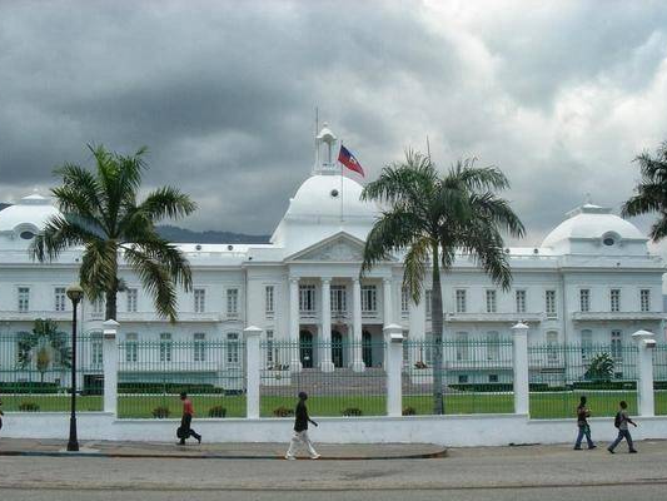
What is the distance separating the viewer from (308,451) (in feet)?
69.5

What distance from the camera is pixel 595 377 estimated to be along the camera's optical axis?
2768cm

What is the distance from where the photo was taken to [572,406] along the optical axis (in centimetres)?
2813

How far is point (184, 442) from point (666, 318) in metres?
49.8

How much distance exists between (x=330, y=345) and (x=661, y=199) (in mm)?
14496

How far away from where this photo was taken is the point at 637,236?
6750cm

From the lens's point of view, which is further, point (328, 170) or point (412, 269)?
point (328, 170)

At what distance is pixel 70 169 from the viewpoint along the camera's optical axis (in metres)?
28.6

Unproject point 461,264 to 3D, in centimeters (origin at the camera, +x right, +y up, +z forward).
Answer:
(816, -92, 6360)

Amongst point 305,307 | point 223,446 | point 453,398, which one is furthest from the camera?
point 305,307

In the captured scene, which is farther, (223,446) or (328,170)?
(328,170)

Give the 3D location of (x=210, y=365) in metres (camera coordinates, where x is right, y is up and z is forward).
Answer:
(-3.26, -3.04, 26.37)

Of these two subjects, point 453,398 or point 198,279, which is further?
point 198,279

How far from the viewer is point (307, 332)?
202 feet

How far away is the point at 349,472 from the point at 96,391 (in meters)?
9.32

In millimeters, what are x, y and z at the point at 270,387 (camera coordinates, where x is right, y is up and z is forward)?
(-1649, -3610, 26154)

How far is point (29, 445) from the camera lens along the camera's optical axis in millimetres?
22762

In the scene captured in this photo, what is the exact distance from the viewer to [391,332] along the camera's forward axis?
1005 inches

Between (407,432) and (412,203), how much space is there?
27.0ft

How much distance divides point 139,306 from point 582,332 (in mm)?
28458

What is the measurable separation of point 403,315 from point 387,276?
3.42 m

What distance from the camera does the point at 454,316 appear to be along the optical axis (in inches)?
2496

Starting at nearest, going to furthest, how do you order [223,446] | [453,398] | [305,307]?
1. [223,446]
2. [453,398]
3. [305,307]
